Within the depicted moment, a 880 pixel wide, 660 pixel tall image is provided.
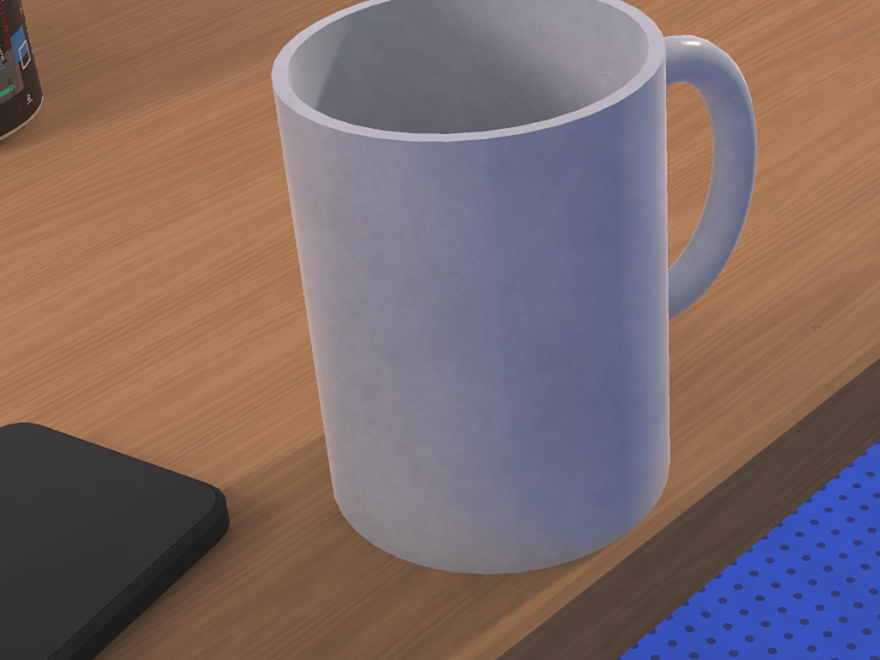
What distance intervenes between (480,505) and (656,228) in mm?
65

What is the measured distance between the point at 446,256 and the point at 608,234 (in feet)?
0.102

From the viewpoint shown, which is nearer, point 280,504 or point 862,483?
point 280,504

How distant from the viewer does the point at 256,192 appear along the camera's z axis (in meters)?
0.492

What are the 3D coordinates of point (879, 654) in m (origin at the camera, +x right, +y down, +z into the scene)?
(0.418, 0.308, 1.569)

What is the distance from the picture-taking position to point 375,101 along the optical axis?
0.354m

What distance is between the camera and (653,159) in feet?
1.020

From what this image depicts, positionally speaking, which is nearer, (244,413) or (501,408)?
(501,408)

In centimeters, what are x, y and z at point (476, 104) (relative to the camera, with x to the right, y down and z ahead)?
(0.8, -4.9, 36.1)

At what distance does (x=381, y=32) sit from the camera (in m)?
0.347

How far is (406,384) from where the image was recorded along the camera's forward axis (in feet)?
1.042

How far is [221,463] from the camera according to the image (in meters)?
0.379

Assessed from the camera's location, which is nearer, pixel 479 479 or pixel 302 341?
pixel 479 479

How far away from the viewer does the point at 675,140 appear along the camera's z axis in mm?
498

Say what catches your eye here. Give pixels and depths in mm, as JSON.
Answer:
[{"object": "mug", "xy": [498, 264], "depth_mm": 299}]

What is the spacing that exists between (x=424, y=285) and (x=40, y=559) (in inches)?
4.12

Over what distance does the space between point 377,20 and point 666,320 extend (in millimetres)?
87

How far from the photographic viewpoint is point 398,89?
355 millimetres
